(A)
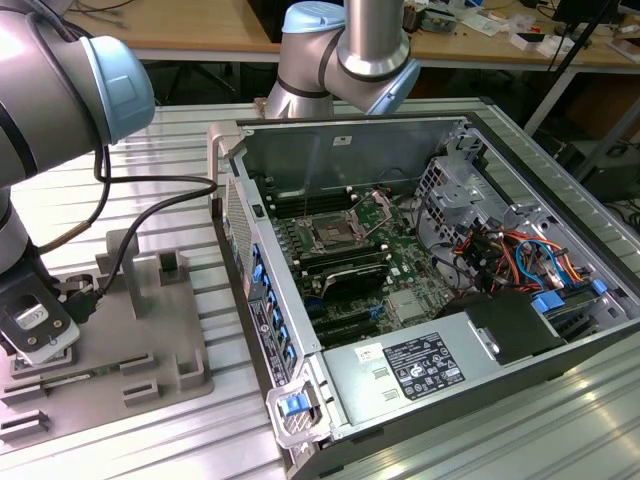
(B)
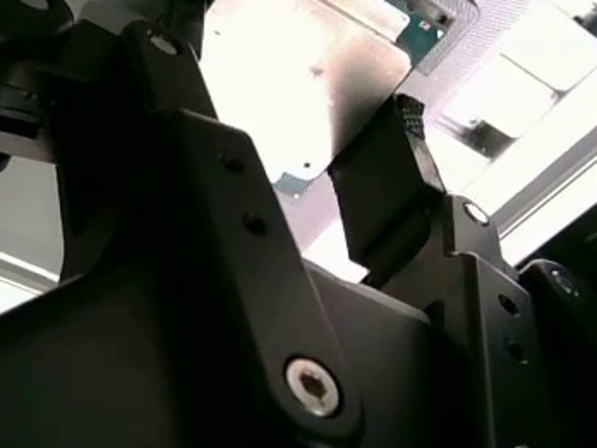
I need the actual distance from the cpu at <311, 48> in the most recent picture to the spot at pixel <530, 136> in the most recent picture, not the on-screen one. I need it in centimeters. Just about 7.8 cm.
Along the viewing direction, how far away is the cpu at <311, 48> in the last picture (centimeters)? Around 13.9 cm.
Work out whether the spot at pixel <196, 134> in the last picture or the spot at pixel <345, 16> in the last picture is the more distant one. The spot at pixel <345, 16> in the last picture is further.
